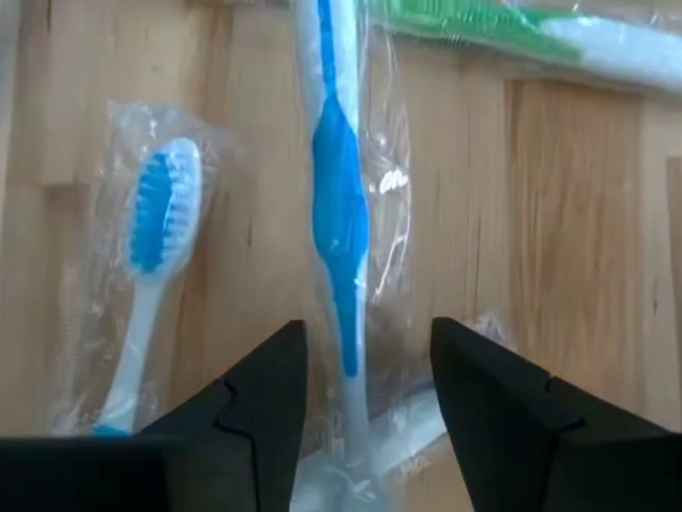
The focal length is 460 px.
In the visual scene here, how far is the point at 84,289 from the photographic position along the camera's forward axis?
0.373 ft

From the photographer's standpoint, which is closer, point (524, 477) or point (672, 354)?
point (524, 477)

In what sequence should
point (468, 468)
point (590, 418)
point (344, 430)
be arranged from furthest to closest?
point (344, 430), point (468, 468), point (590, 418)

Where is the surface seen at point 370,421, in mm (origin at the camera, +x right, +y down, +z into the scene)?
(7, 41, 113)

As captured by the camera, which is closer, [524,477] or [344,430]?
[524,477]

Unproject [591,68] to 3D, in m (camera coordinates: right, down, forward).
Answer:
(0.067, -0.050, 0.124)

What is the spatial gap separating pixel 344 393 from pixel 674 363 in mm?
86

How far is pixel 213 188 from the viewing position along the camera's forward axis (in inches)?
4.66

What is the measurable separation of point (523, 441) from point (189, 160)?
0.269ft

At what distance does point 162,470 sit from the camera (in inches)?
1.35

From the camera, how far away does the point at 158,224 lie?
0.314 ft

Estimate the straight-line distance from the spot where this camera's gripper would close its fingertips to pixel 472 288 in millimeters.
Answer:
29

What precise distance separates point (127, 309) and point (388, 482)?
7.8 cm

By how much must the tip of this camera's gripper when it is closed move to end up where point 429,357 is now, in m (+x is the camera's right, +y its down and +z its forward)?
(0.014, 0.007, 0.007)

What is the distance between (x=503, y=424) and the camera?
71mm

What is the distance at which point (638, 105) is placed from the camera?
0.126m

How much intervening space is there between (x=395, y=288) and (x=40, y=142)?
0.100 metres

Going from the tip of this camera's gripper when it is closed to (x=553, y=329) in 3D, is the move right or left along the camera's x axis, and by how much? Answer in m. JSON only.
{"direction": "right", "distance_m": 0.046}

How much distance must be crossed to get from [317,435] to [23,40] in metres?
0.129

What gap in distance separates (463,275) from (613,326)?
1.62 inches

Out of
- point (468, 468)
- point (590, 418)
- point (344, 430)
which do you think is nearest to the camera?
point (590, 418)

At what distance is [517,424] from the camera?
0.219 feet

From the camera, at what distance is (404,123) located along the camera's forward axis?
0.123 meters

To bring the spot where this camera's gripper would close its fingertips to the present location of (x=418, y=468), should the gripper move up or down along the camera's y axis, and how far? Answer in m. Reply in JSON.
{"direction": "down", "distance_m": 0.034}

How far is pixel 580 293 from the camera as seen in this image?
0.394 feet

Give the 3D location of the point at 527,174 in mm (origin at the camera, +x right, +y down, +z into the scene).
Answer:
(50, -22, 123)
